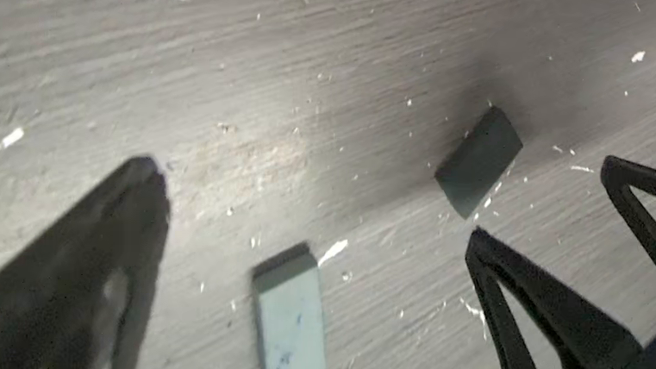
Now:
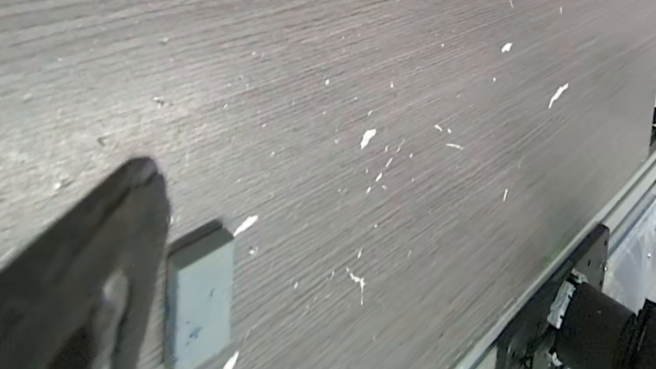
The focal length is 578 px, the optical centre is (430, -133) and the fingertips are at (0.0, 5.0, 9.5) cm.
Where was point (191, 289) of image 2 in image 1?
[276, 313]
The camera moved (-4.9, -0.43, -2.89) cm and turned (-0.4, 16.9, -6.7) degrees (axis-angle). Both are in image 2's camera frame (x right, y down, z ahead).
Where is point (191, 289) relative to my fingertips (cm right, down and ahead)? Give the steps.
Match in image 1: (276, 313)
Lens distortion: small
Without the rotation = (276, 313) rotated by (0.4, -16.9, 6.7) degrees = (11, 339)
Parallax in x = 11 - 191 = -180 px
Pixels from centre = 11 - 430 = -419 px
Depth = (focal length × move right - pixels from centre × move ahead) / parallax = (578 × (-4.9) - (-419) × (-2.89)) / (-180) = (-2832.2 - 1210.91) / (-180) = -4043.11 / (-180) = 22.5 cm
Right of the camera ≈ -9.3 cm
Down from the camera ≈ 15.5 cm
Offset = (right, down, depth) - fingertips = (-9.3, 15.5, 22.5) - (0.0, 5.0, 9.5) = (-9.3, 10.5, 13.0) cm
Would closing now pinch that exact spot? no
